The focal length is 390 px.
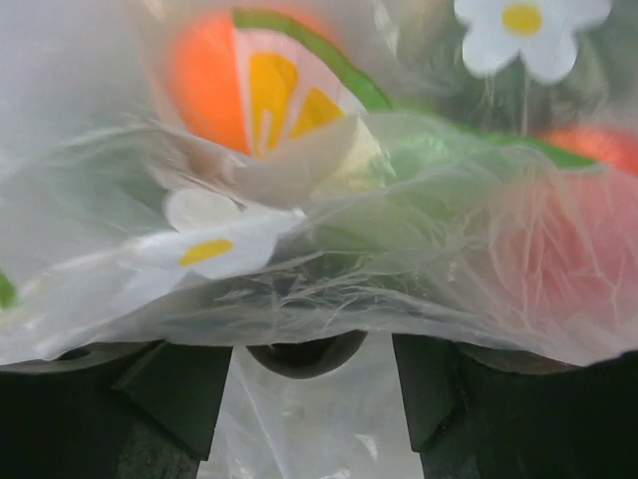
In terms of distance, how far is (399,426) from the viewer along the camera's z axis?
0.218 m

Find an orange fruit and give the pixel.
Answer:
(204, 81)

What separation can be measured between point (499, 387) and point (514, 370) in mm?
12

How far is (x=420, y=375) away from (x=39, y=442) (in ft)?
0.264

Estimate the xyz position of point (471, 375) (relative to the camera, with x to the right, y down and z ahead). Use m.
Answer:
(0.024, 0.023, 0.066)

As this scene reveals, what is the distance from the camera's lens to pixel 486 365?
0.224 feet

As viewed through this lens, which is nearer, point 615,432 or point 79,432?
point 615,432

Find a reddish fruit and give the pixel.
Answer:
(573, 240)

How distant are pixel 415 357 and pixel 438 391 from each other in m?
0.023

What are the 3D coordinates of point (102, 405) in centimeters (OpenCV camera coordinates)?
(-3.6, 2.7, 6.1)

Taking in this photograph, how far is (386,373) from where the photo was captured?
0.214 metres

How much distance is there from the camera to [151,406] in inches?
3.07

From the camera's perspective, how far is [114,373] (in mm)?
65

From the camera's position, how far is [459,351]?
0.262ft

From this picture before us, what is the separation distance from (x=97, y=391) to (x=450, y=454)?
2.59 inches

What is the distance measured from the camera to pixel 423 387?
0.099 metres

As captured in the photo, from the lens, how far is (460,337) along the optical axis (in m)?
0.088
